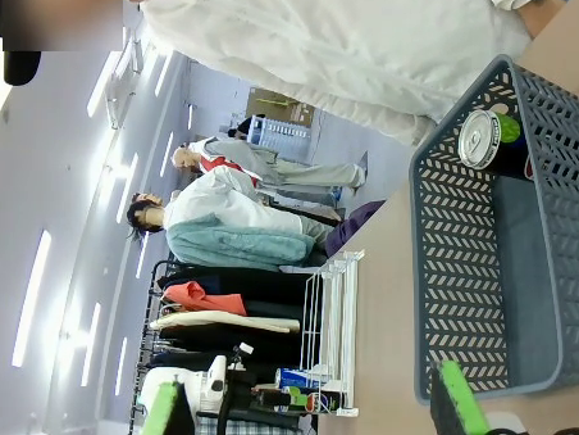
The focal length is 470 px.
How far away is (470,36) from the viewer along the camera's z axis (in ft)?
1.93

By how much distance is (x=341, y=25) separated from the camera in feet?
1.99

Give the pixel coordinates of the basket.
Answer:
(461, 277)

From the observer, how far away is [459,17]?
0.57 m

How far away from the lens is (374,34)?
24.01 inches
